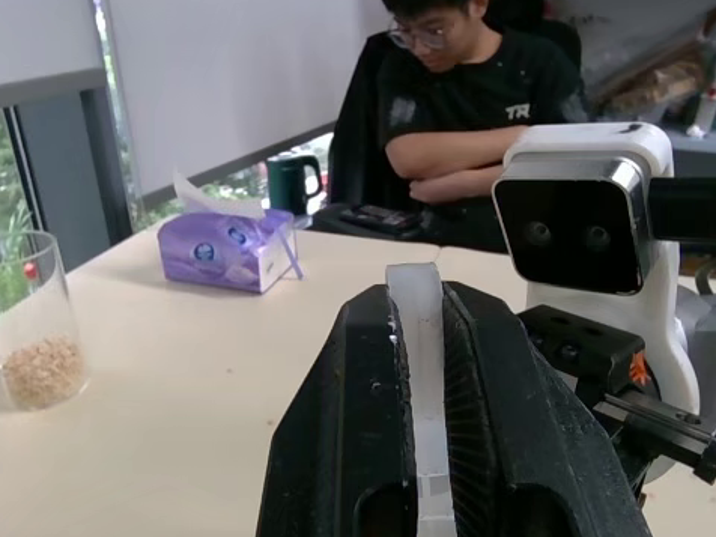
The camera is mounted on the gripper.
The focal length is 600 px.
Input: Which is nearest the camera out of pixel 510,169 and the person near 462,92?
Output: Pixel 510,169
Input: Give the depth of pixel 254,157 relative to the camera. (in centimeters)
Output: 120.1 cm
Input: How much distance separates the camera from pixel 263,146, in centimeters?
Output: 121.7 cm
